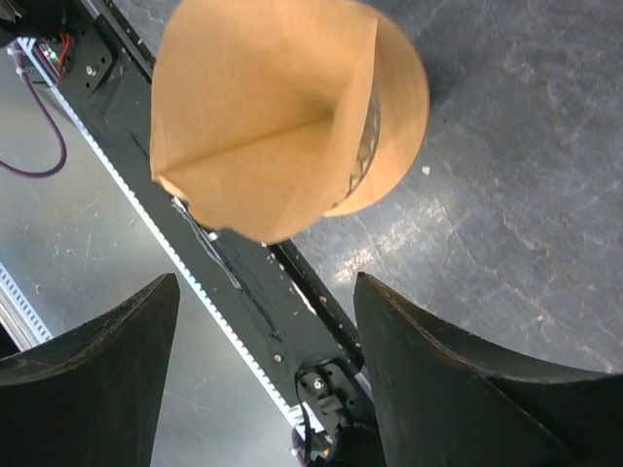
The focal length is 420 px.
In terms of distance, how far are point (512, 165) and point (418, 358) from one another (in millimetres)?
302

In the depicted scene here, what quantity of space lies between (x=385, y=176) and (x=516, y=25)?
0.18m

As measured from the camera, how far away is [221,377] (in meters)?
0.54

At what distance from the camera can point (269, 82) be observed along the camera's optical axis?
0.21 meters

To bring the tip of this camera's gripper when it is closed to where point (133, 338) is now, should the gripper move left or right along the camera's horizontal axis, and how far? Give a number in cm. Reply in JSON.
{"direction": "left", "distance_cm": 2.5}

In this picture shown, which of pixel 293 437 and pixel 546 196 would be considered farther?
pixel 293 437

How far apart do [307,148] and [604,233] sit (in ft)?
0.83

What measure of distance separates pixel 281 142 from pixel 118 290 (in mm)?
447

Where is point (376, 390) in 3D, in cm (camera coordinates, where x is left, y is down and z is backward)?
(-1.9, 4.6, -12.4)

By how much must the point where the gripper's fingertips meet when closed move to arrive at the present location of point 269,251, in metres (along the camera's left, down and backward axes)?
(0.030, 0.002, -0.307)

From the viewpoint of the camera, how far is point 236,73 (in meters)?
0.19

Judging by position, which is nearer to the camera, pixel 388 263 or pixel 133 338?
pixel 133 338

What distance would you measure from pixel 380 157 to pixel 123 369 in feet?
0.60

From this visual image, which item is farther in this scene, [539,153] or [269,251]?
[269,251]

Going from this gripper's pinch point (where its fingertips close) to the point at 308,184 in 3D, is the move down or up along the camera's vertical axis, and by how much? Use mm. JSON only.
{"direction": "up", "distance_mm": 41}

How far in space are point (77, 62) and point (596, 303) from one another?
0.57 metres

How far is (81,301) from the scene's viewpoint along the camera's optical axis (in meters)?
0.61

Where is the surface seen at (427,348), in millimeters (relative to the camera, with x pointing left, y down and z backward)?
(-23, 23, -85)

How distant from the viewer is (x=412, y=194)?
1.250ft

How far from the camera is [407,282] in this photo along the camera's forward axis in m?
0.41

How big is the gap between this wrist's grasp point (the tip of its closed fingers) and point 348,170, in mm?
53

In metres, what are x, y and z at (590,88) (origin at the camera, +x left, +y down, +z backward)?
(-0.195, -0.102, -0.313)

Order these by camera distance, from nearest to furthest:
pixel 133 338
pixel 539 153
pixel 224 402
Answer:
pixel 133 338 < pixel 539 153 < pixel 224 402

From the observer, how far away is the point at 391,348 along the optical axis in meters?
0.11

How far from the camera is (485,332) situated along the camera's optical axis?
396mm

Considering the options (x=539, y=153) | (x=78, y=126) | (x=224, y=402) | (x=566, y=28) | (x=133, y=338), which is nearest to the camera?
(x=133, y=338)

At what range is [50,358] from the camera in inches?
2.89
